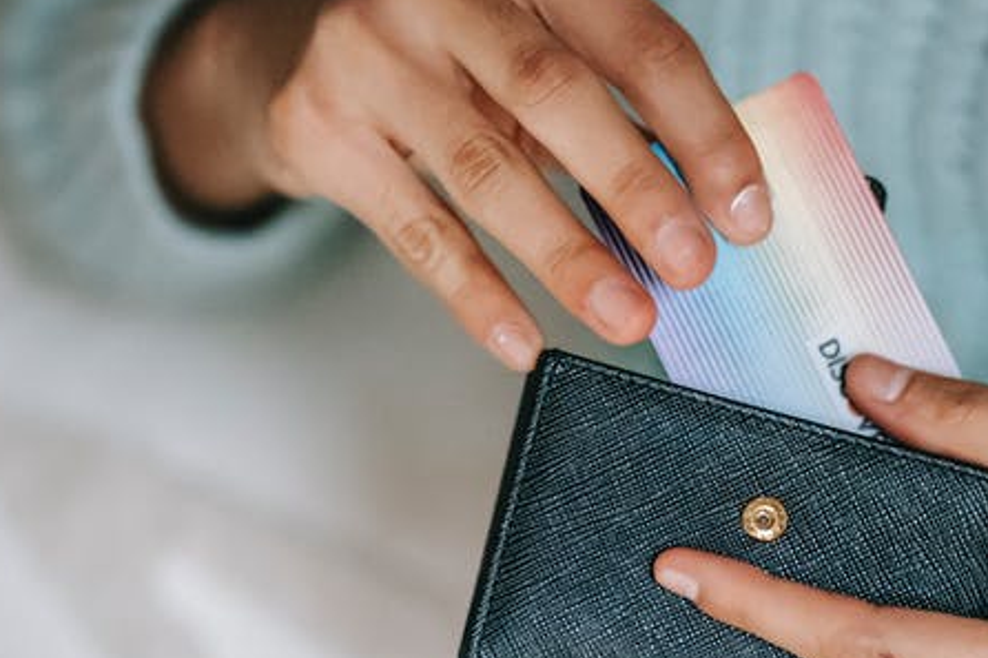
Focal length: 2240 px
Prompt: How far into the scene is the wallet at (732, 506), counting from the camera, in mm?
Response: about 459mm

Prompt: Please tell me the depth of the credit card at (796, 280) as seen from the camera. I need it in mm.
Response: about 465mm

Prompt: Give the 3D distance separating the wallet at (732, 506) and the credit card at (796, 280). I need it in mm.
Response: about 49mm

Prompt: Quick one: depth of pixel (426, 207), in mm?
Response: about 499mm

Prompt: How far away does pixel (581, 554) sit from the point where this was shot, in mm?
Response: about 462mm

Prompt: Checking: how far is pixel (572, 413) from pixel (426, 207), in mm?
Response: about 69mm

